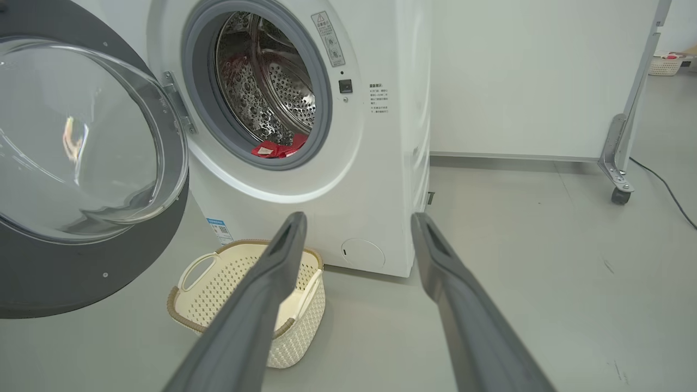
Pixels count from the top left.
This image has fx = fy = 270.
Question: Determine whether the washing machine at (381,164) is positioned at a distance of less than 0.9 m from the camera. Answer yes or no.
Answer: Yes.

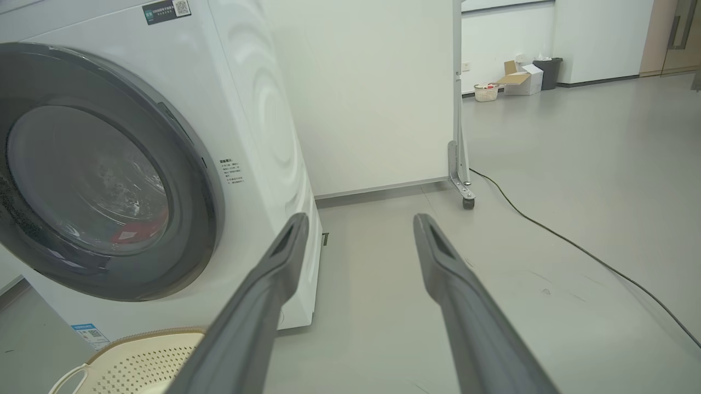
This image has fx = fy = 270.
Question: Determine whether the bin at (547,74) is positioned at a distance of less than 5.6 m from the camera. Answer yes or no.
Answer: Yes.

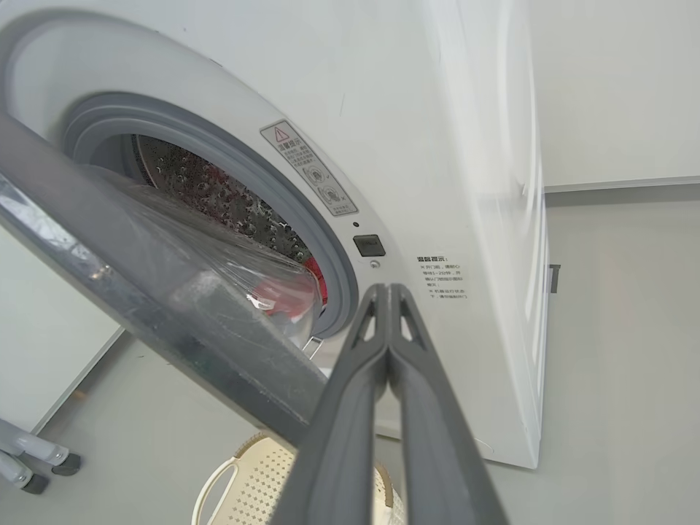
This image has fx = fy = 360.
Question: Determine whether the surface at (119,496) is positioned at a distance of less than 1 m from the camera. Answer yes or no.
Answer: Yes.

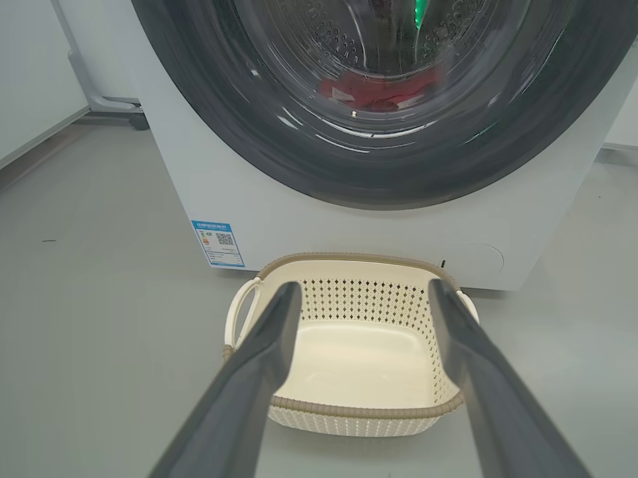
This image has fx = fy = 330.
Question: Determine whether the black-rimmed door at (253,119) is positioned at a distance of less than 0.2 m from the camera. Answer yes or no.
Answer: No.

